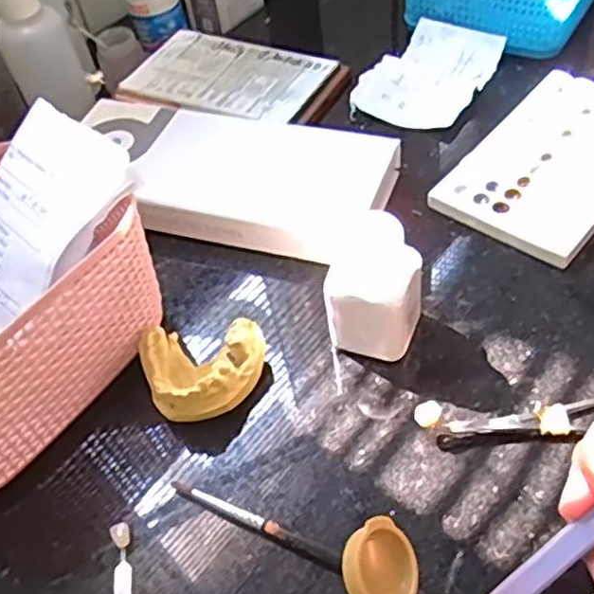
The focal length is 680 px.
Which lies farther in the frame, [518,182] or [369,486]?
[518,182]

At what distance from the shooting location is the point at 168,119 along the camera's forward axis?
1.603 feet

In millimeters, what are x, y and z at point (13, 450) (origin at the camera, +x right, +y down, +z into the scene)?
(-132, 72, 324)

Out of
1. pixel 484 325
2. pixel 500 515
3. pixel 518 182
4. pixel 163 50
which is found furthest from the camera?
pixel 163 50

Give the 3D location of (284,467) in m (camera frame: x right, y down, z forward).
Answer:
(-0.006, 0.082, 0.325)

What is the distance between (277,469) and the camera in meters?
0.324

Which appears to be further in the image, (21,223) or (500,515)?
(21,223)

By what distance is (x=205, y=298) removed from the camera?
40.6cm

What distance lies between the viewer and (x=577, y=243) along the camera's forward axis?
386 millimetres

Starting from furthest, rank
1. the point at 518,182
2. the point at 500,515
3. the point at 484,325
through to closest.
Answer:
the point at 518,182 > the point at 484,325 > the point at 500,515

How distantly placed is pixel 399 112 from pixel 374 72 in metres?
0.041

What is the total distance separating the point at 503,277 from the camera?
1.274 ft

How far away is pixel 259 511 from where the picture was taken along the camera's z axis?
1.019 ft

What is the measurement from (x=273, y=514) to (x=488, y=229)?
213mm

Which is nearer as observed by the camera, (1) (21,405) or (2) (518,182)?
(1) (21,405)

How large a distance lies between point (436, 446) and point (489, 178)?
0.622ft

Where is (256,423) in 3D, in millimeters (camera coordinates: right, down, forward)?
(-20, 64, 344)

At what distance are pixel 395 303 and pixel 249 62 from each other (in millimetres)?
303

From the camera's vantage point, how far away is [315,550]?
29.0 cm

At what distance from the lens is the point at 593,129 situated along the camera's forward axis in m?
0.451

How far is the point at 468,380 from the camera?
0.346m

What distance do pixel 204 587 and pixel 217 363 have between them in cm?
10.5

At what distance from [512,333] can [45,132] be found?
10.41 inches
